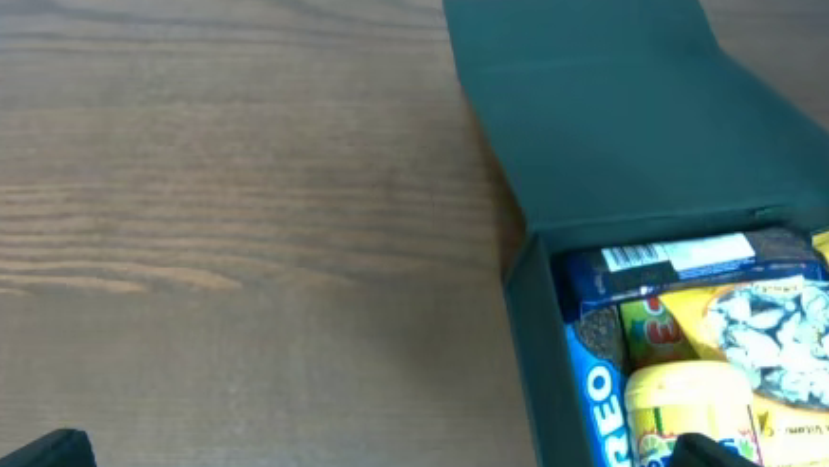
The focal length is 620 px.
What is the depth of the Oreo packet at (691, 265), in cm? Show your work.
Physical size ≈ 13.1 cm
Edges: (568, 283), (813, 249)
Size in the image = √((813 - 568)² + (283 - 249)²) = 247 px
Depth = focal length × physical size / size in the image = 620 × 13.1 / 247 = 32.9 cm
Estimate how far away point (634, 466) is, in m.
0.30
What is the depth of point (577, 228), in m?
0.33
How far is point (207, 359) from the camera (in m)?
0.37
